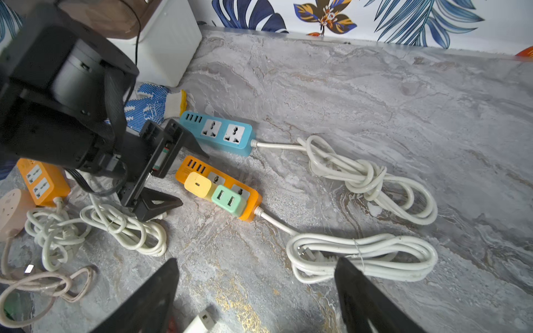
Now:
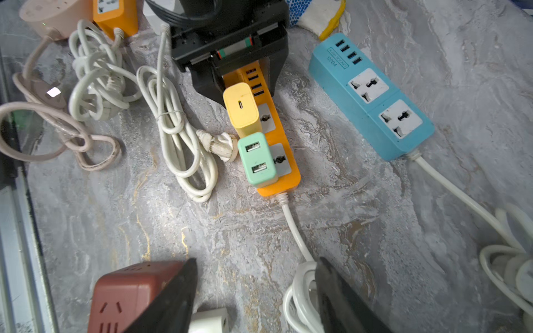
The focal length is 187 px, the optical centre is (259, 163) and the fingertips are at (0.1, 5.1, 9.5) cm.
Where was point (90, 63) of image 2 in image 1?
[46, 232]
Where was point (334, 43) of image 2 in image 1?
[184, 119]
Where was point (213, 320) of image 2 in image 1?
[195, 319]
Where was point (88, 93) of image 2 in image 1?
[52, 249]
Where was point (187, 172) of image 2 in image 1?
[141, 241]
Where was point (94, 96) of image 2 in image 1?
[57, 249]
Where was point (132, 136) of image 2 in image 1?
[97, 256]
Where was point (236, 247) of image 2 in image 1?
[194, 269]
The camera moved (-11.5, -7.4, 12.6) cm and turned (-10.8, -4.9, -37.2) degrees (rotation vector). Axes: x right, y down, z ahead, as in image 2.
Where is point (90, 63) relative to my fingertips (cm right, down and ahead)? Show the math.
Same point in image 1: (46, 232)
Lens distortion: small
Without the rotation = (46, 232) rotated by (10.8, 4.9, 37.2) degrees = (88, 67)
Shift in y = 67 - 63 = 4 px, too small to triangulate
Depth: about 20.5 cm
Right of the camera: about -18.5 cm
Down from the camera: about -10.2 cm
From the fingertips = (right, down, depth) - fingertips = (-18.5, -10.2, 20.5) - (0.1, 5.1, 9.5) = (-18.6, -15.3, 11.0) cm
Would closing now pinch that exact spot? no
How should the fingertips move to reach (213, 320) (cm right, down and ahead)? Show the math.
Same point in image 1: (195, 319)
Lens distortion: small
Without the rotation = (195, 319) rotated by (10.8, 4.9, 37.2) degrees = (157, 211)
Shift in y = 211 - 320 = -109 px
Pixels from centre = 211 - 163 = 48 px
Depth = (focal length * move down - pixels from centre * move ahead) / shift = (187 * (-7.4) - 48 * 12.6) / (-109) = (-1383.8 - 604.8) / (-109) = -1988.6 / (-109) = 18.2 cm
Right of the camera: about -4.4 cm
Down from the camera: about 14.3 cm
From the fingertips = (right, down, depth) - fingertips = (-4.4, 14.3, 18.2) - (0.1, 5.1, 9.5) = (-4.5, 9.2, 8.7) cm
Would closing now pinch that exact spot? no
